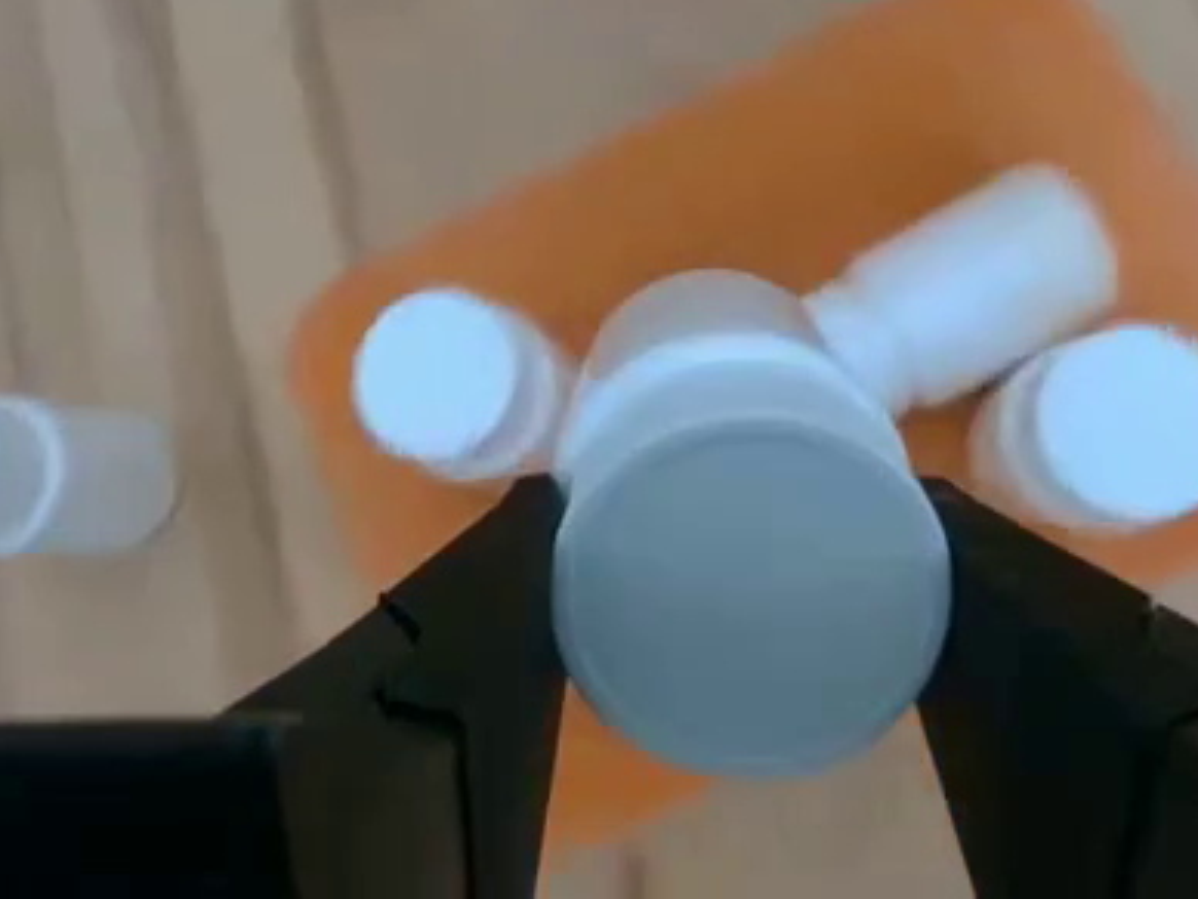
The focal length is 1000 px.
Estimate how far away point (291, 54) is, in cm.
31.0
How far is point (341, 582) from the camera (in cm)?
27.7
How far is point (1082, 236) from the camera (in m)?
0.22
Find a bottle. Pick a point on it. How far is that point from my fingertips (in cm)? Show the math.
Where the fingertips would meet: at (725, 518), depth ~ 10.9 cm
Bottle: at (1106, 424), depth ~ 17.9 cm
Forward = object depth - fingertip depth = 17.9 - 10.9 = 7.0 cm
Right of the fingertips ~ 7.6 cm
Down from the fingertips ~ -0.5 cm
Total distance = sqrt(forward**2 + right**2 + down**2) = sqrt(7.0**2 + 7.6**2 + (-0.5)**2) = 10.3 cm
